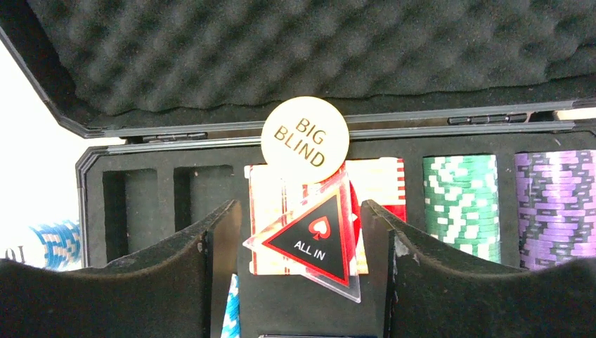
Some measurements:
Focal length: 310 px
Operator: How far am I from the yellow disc at (305, 135), measured at the fingertips? Give it in inches.
Robot: approx. 1.7 in
